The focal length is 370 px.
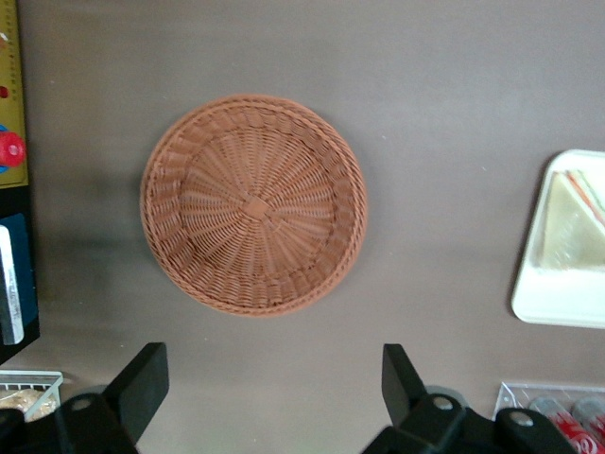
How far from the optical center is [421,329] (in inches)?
23.00

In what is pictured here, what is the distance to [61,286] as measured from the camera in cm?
55.3

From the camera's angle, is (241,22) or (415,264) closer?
(241,22)

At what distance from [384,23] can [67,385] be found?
2.388ft

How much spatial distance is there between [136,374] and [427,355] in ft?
1.839

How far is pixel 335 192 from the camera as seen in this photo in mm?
502

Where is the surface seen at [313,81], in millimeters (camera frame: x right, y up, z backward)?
(11, 198, -483)

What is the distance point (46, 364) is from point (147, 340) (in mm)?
173

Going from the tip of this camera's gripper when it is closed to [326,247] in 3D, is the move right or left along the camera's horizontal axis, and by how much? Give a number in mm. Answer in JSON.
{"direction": "right", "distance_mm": 43}

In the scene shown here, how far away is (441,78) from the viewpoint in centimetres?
48.5

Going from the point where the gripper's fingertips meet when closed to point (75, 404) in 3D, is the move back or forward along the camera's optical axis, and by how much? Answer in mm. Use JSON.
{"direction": "back", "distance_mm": 60}

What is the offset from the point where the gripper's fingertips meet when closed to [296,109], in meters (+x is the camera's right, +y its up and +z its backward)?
(0.002, 0.199, -0.276)

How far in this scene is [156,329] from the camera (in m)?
0.575

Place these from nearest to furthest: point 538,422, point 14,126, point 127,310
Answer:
point 538,422 → point 14,126 → point 127,310

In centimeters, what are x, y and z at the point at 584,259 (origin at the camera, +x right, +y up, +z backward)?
(42.1, -4.2, -54.8)

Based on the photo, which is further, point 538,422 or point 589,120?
point 589,120

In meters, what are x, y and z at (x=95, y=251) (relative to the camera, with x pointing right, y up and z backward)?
(-0.311, -0.028, -0.539)

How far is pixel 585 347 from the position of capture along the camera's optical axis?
1.960 ft

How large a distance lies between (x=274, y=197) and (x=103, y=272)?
0.286 metres

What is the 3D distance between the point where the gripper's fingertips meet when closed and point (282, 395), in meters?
0.502

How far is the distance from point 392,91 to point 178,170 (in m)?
0.306

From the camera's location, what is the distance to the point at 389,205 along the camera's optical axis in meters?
0.529

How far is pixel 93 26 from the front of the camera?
462 mm

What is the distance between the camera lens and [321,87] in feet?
1.591

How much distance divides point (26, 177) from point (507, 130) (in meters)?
0.655

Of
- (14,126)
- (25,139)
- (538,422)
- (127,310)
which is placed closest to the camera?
(538,422)

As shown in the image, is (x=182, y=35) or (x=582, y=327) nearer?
(x=182, y=35)
